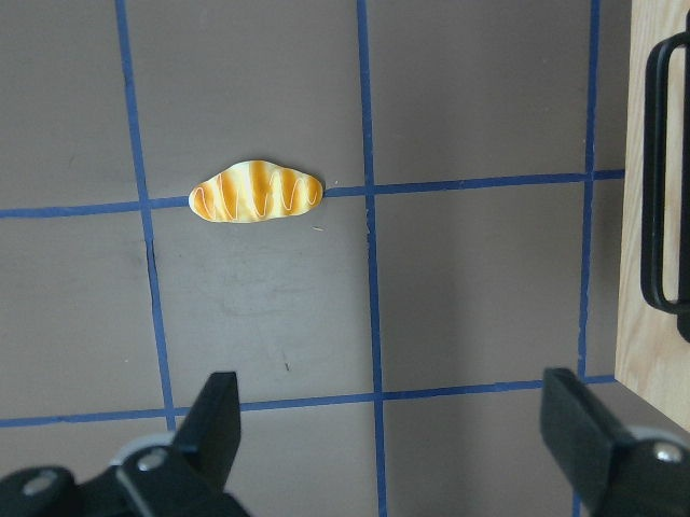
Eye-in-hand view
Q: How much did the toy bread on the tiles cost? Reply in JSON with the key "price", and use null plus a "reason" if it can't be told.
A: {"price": null, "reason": "The photo doesn't show what it cost."}
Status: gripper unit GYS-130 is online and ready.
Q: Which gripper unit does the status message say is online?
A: The status message says unit GYS-130 is online.
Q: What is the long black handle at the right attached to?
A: A light wooden panel
Q: Need to know if the surface at (471, 310) is further from the camera than the handle seen at (658, 173).
A: yep
Q: How far is the surface at (602, 387) away from the surface at (141, 305)? (Unit: centimetres)
A: 54.1 cm
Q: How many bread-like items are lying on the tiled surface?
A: Just one
